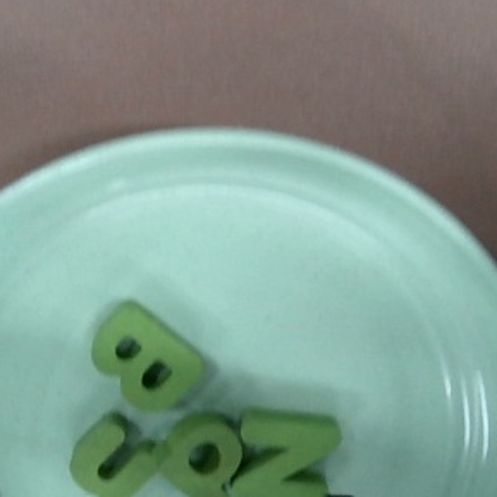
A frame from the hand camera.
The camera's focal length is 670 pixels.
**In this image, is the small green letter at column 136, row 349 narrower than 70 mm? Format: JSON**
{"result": true}

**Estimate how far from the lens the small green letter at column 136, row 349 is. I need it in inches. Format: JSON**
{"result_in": 7.7}

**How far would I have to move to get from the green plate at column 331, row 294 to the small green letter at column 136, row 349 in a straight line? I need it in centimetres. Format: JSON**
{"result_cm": 6.0}

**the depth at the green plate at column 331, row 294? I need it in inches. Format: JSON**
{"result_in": 7.8}

